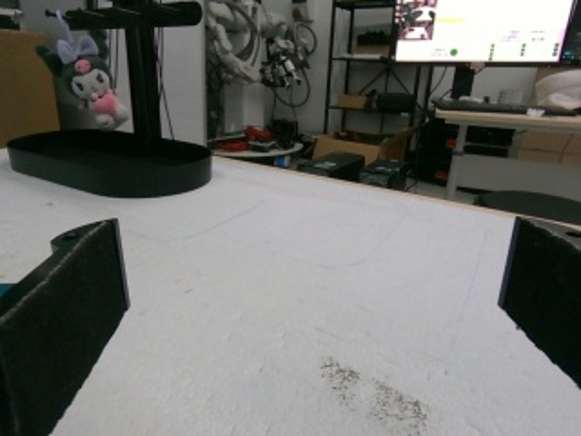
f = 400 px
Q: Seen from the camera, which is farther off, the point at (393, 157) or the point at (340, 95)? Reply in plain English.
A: When the point at (393, 157) and the point at (340, 95) are compared by camera distance, the farther is the point at (340, 95).
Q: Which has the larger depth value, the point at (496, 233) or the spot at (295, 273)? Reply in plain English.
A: Of the two, the point at (496, 233) and the spot at (295, 273), the farther is the point at (496, 233).
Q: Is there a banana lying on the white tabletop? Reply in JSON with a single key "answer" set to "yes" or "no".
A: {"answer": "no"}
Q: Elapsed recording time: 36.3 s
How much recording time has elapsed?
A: The elapsed recording time is 36.3 s.
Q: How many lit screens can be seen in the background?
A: There is one lit screen.
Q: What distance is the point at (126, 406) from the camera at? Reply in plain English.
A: From where the picture was taken, the point at (126, 406) is about 0.16m away.
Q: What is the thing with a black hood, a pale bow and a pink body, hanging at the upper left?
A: a plush toy
